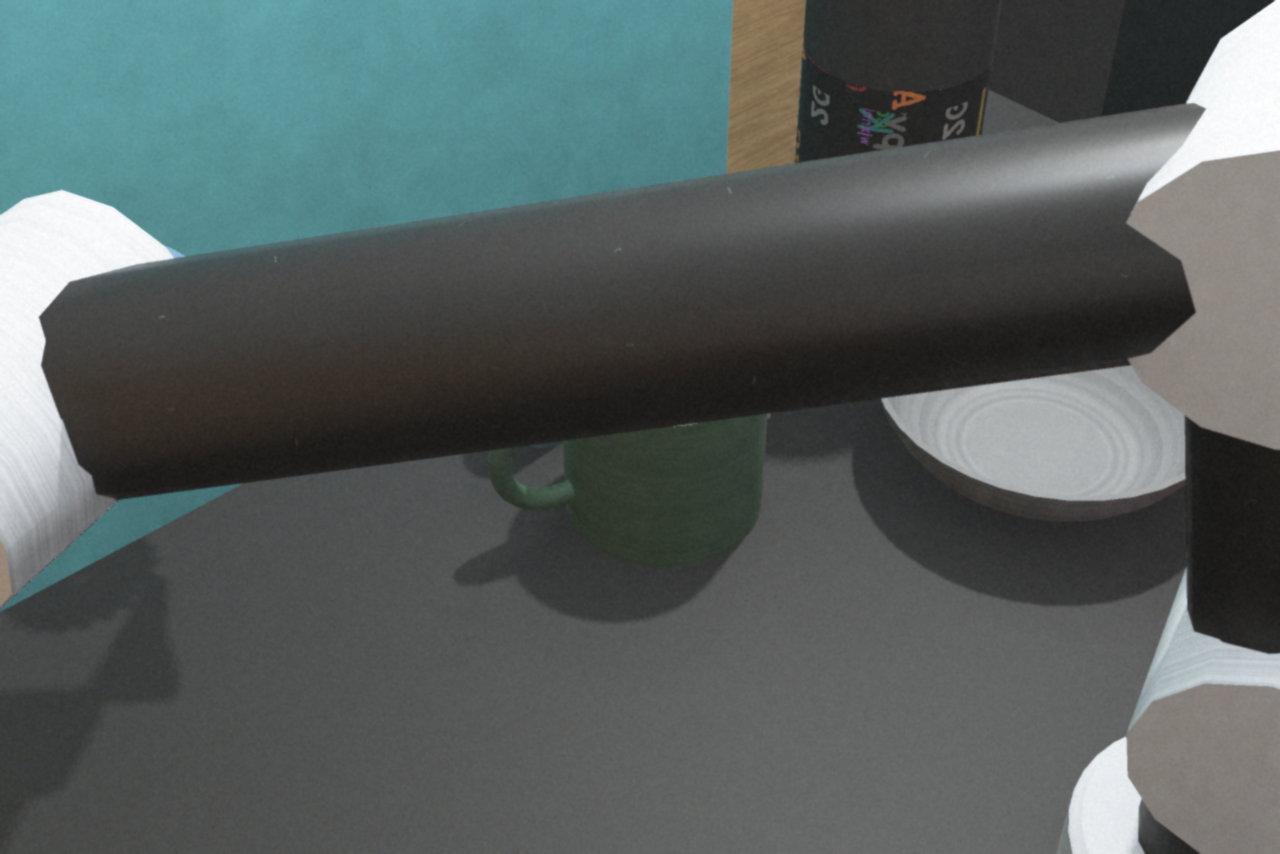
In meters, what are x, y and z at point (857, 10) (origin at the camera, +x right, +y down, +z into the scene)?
(0.094, -0.180, 0.701)

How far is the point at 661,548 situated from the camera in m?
0.705

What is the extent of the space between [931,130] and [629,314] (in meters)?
0.371

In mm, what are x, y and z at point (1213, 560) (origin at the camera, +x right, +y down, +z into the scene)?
(164, 38, 462)

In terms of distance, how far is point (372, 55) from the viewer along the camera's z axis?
99.1 cm

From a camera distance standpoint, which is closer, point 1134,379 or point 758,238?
point 758,238

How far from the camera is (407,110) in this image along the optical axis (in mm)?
1032

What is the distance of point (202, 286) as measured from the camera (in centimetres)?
42.5

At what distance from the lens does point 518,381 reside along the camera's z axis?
0.412m

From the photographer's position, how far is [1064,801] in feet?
2.030

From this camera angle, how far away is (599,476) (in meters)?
0.690

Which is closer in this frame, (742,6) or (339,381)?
(339,381)

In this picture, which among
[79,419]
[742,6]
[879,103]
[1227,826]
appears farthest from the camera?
[742,6]

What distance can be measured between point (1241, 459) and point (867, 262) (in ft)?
0.398

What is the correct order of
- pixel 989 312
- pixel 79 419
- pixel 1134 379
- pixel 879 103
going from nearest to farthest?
pixel 989 312
pixel 79 419
pixel 879 103
pixel 1134 379

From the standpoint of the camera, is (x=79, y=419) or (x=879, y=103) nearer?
(x=79, y=419)

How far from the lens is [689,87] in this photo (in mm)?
1207

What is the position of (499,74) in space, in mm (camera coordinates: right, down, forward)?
(-93, -233, 1070)

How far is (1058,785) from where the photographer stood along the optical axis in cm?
62.4

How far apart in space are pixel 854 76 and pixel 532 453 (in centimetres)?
22.9

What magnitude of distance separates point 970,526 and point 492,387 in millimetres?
373

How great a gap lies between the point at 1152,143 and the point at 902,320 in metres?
0.074

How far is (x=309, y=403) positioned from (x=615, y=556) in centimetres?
31.4
